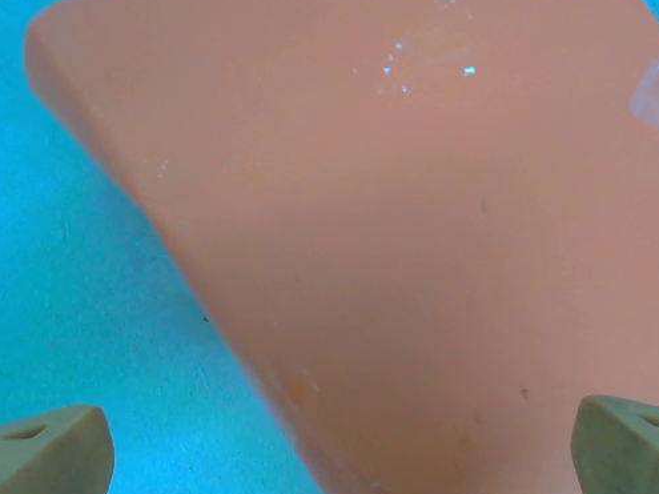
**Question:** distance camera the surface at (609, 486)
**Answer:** 3 inches

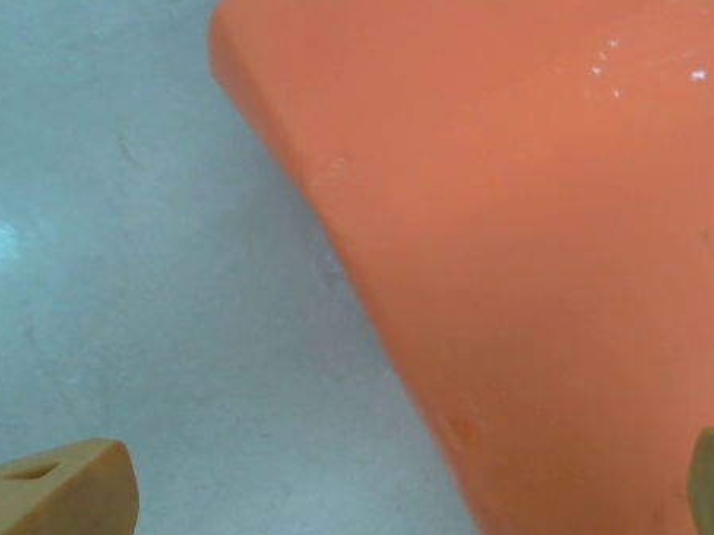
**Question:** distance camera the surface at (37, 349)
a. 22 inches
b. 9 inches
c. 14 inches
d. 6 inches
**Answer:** b

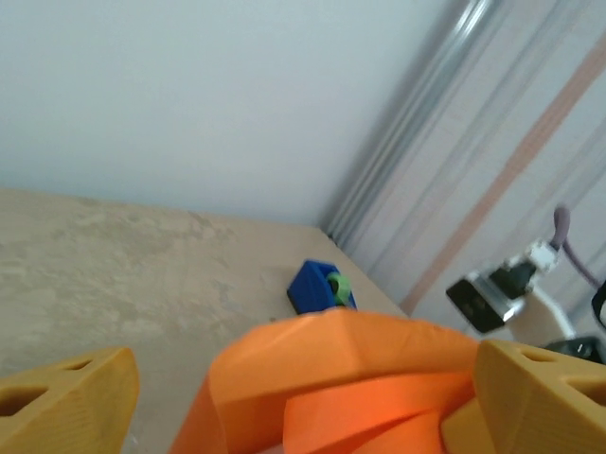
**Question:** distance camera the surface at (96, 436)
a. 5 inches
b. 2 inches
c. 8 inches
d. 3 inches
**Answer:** d

